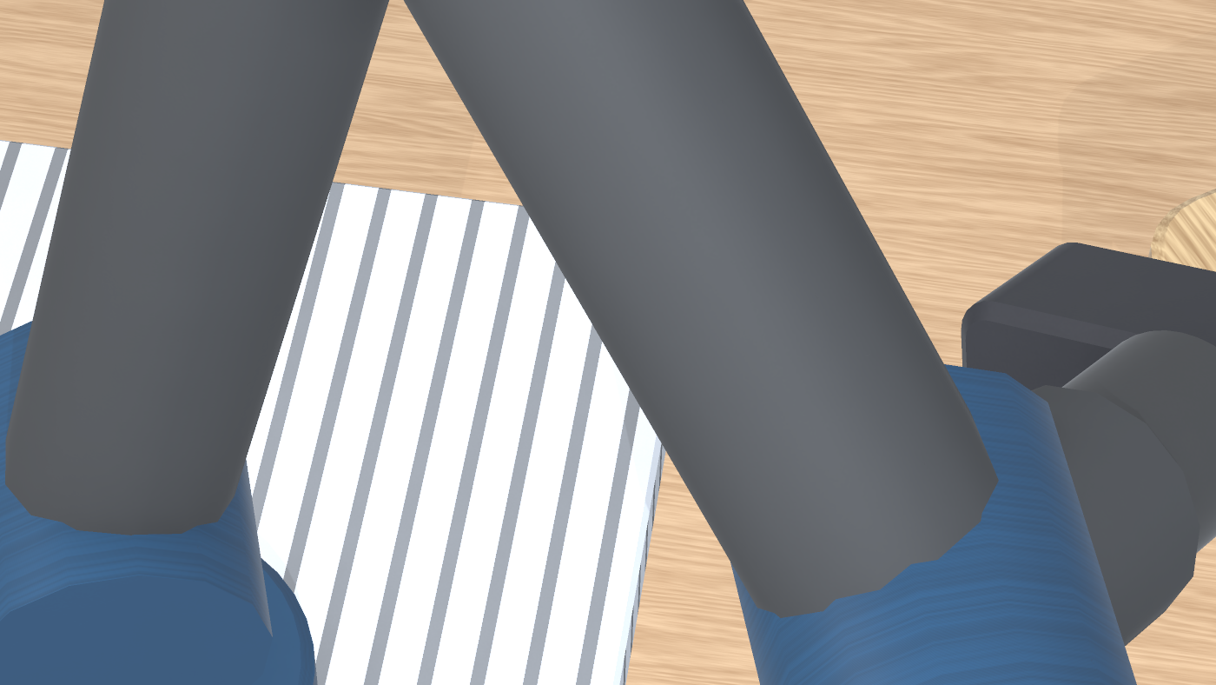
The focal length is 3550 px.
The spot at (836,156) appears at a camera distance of 244.4 cm.
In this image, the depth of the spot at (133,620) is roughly 97.5 cm.
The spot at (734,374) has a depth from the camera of 78.1 cm.
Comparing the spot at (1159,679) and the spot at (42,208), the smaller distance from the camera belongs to the spot at (42,208).
